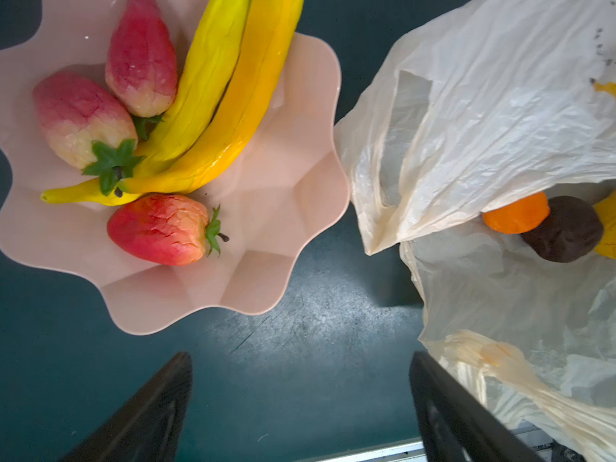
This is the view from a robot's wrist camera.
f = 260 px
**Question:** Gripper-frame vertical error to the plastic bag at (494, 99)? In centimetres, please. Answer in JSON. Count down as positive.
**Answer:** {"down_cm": -8.2}

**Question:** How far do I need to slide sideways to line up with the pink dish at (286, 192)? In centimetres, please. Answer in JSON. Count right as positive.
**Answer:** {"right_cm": -1.1}

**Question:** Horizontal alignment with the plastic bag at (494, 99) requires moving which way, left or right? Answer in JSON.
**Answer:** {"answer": "right"}

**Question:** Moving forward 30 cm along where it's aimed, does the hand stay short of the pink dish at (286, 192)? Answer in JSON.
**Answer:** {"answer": false}

